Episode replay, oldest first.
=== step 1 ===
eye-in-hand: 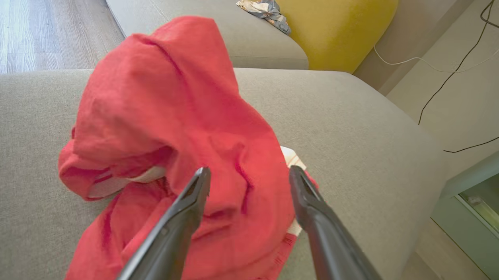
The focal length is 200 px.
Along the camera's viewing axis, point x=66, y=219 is 162 mm out.
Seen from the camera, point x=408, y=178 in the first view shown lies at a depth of 374 mm.
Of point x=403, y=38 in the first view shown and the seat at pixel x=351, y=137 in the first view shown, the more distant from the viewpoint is point x=403, y=38 in the first view shown.
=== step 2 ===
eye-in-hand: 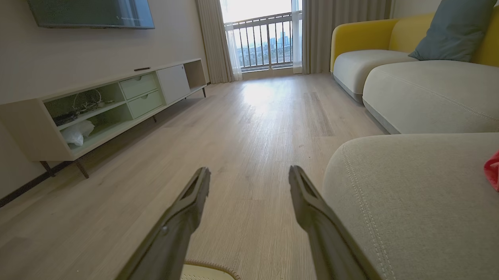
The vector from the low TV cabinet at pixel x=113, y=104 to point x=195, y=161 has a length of 734 mm.
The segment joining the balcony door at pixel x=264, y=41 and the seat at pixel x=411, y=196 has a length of 3505 mm.
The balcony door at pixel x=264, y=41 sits 3318 mm from the camera.
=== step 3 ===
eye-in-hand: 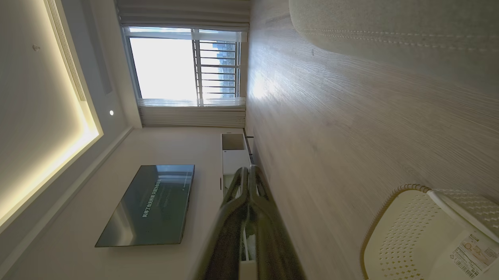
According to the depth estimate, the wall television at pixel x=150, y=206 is 1928 mm from the camera.
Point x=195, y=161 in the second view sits 1162 mm from the camera.
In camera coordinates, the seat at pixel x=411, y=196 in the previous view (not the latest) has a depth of 279 mm.
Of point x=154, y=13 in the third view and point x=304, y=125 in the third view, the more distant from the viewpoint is point x=154, y=13 in the third view.
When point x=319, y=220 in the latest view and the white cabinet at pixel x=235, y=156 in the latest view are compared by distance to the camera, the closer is point x=319, y=220 in the latest view.
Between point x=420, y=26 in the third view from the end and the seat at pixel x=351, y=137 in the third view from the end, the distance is 684 mm.
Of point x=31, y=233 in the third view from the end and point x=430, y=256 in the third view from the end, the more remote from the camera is point x=430, y=256 in the third view from the end.
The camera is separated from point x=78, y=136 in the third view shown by 2691 mm.
